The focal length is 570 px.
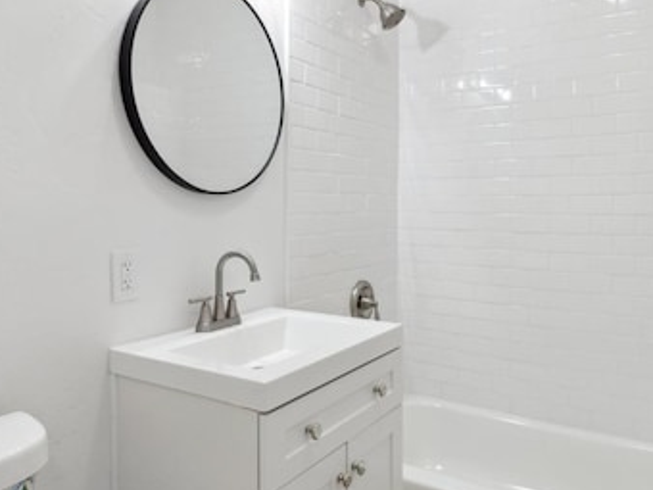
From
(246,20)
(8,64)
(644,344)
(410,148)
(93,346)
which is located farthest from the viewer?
(410,148)

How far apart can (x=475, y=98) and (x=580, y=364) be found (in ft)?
3.96

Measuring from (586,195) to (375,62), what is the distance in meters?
1.05

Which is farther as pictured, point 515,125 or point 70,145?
point 515,125

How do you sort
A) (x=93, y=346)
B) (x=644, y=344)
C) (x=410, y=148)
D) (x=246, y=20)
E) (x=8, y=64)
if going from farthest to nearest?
(x=410, y=148), (x=644, y=344), (x=246, y=20), (x=93, y=346), (x=8, y=64)

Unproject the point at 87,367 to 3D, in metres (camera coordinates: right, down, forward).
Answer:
(-0.56, 0.29, 1.36)

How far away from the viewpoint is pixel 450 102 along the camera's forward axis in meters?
2.56

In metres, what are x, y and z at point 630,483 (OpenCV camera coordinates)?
(1.16, 0.90, 2.23)

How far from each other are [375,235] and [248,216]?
0.86 metres

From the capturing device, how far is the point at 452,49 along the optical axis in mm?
2533

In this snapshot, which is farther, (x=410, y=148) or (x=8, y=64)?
(x=410, y=148)

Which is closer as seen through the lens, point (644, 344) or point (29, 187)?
point (29, 187)

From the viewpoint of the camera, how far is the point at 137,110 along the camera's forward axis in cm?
140

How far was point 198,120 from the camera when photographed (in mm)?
1591

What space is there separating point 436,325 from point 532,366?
0.45 meters

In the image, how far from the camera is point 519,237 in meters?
2.45

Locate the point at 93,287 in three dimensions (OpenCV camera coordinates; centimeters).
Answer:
(-56, 10, 136)

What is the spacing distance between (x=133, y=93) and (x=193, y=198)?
0.36 metres

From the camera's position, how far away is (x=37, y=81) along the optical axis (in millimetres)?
1206

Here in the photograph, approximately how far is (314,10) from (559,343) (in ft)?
5.49

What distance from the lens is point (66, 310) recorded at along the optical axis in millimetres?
1300

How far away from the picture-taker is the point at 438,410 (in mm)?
2626

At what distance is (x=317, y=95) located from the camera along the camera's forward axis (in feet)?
6.92
